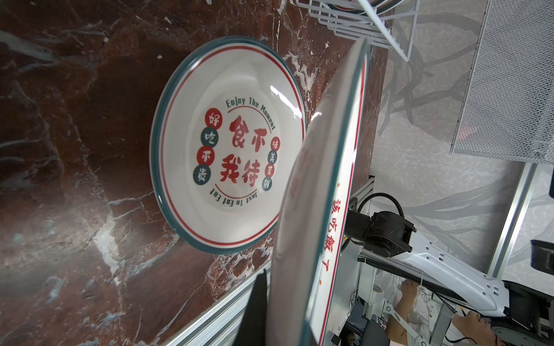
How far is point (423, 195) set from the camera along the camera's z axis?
682 millimetres

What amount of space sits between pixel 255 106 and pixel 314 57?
5.98 inches

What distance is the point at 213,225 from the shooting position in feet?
0.63

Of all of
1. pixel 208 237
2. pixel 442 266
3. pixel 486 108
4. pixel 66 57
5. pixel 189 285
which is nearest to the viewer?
pixel 66 57

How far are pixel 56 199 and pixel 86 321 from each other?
0.289 ft

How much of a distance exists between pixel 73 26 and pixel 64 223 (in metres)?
0.11

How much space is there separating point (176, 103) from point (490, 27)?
79.8 cm

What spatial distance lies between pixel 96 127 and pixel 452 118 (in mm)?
814

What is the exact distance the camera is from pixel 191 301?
0.691 ft

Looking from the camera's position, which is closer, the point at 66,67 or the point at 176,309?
the point at 66,67

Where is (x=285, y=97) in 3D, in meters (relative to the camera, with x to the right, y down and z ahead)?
(0.010, -0.086, 0.242)

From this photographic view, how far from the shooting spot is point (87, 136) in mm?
124

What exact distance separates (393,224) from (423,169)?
350mm

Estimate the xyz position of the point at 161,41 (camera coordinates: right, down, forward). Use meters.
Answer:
(-0.085, -0.090, 0.145)

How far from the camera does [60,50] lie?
10.9 centimetres

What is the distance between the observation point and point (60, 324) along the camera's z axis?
0.13 metres

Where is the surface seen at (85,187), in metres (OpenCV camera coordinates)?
(-0.124, 0.009, 0.128)

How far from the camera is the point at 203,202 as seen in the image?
0.19 metres

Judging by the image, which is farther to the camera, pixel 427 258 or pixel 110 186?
pixel 427 258

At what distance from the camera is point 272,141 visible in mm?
253

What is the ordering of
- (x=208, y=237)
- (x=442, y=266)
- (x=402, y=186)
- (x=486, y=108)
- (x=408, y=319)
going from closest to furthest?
(x=208, y=237)
(x=442, y=266)
(x=486, y=108)
(x=402, y=186)
(x=408, y=319)

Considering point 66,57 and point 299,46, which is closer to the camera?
point 66,57

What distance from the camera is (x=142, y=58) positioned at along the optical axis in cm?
13.8
